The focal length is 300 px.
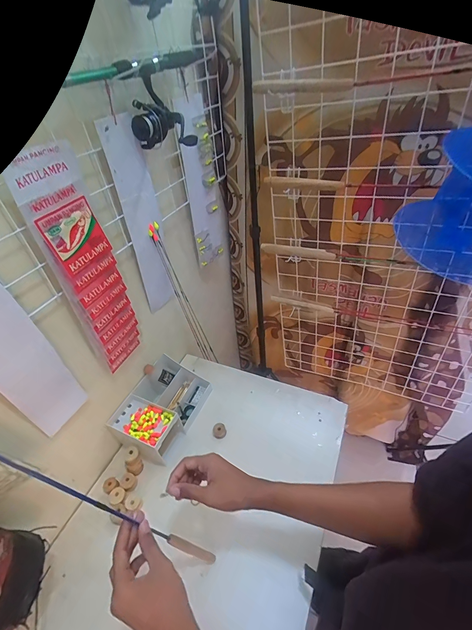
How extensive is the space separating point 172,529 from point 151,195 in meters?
0.680

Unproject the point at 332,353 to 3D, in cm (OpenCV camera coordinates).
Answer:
(33.3, 13.2, 103.7)

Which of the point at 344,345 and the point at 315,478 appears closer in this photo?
the point at 315,478

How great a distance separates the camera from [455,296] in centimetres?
71.9

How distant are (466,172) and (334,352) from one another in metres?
0.622

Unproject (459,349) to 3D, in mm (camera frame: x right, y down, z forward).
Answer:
(610, 95, 817)

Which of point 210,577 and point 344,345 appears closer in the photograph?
point 210,577

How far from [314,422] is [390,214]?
1.764 feet

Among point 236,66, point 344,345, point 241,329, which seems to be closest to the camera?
point 236,66

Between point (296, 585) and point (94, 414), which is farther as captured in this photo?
point (94, 414)

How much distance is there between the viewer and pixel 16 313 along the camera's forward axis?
43.0 cm

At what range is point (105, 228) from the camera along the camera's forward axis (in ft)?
1.934

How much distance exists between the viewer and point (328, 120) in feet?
2.468

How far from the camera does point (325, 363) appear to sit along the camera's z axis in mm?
1091

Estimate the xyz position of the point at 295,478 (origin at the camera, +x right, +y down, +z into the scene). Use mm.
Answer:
(141, 384, 703)

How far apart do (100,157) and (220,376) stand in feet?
1.973

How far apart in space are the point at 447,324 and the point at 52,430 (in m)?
0.948

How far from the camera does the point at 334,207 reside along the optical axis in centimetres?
72.2

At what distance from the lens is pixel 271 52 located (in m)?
0.638

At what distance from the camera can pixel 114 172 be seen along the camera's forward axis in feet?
1.778

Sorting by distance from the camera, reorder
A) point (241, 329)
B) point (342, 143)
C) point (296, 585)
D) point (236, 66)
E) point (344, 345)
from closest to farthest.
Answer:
point (296, 585)
point (342, 143)
point (236, 66)
point (344, 345)
point (241, 329)

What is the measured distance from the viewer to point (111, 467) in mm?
710

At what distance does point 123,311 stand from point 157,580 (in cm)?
44.4
